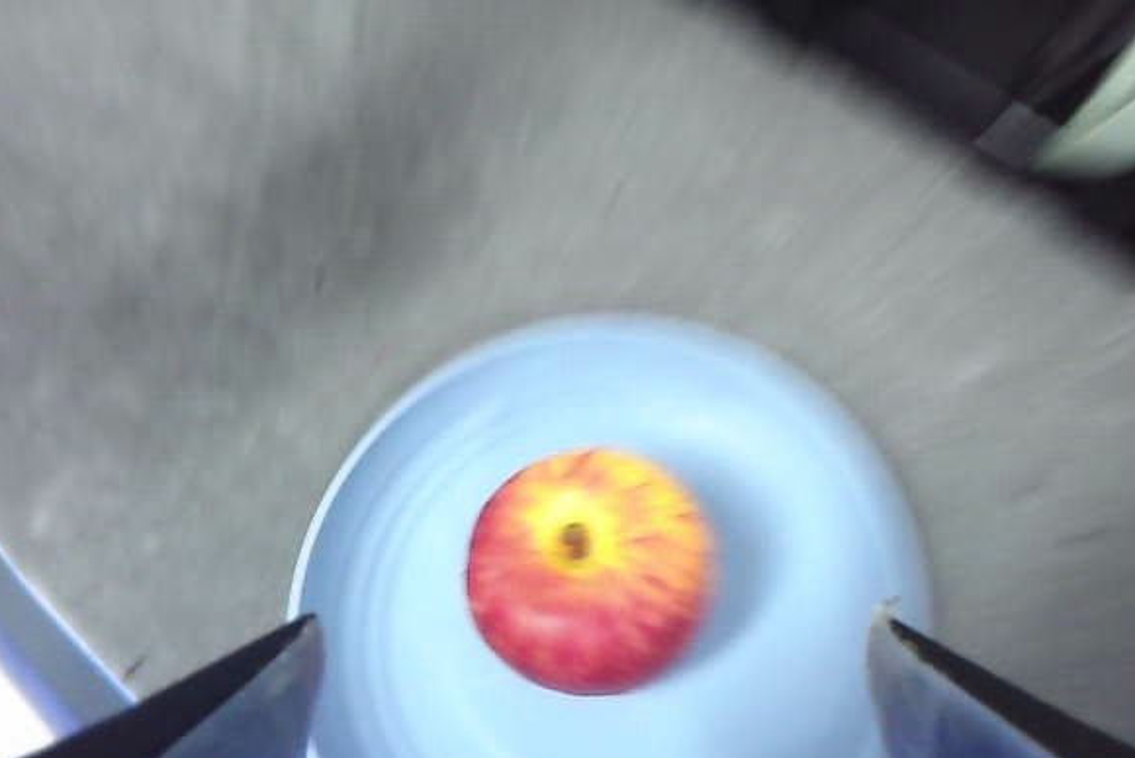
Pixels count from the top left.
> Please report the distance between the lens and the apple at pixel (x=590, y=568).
23.9 centimetres.
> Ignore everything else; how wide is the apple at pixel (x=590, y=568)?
7.0 centimetres.
